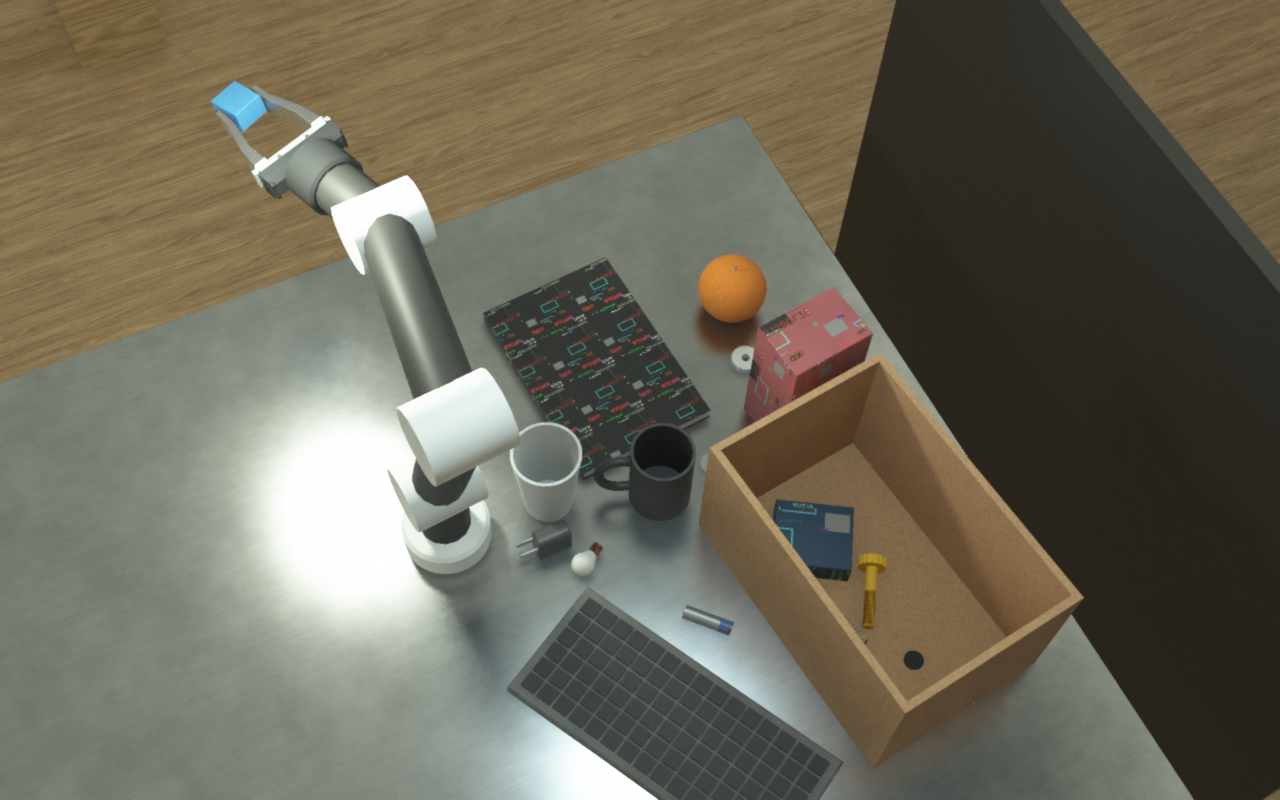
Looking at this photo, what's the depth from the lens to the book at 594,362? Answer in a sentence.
The book at 594,362 lies at roughly 1.6 metres from the camera.
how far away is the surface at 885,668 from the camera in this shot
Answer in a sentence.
In camera coordinates, the surface at 885,668 has a depth of 1.5 metres.
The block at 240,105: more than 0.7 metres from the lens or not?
Yes
